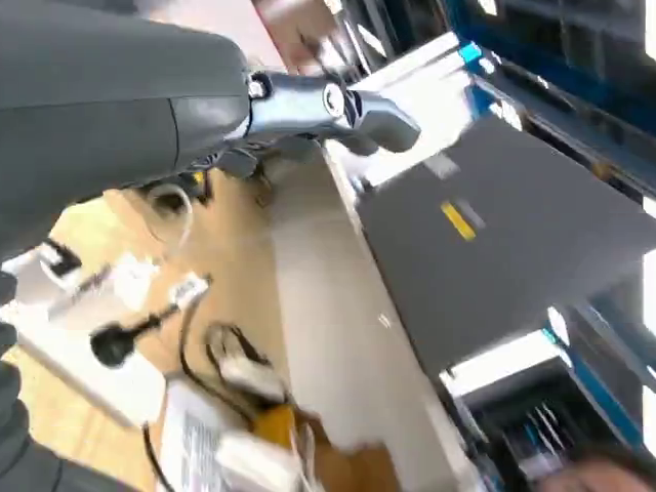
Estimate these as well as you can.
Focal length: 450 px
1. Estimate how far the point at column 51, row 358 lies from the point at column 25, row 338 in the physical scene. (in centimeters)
2.3 cm
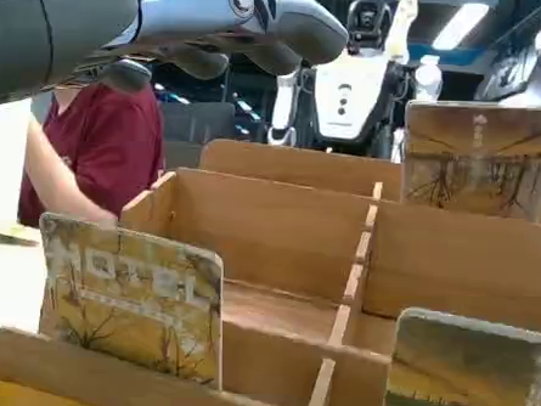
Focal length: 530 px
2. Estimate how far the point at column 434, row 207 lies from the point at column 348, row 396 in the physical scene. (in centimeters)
10.6 cm
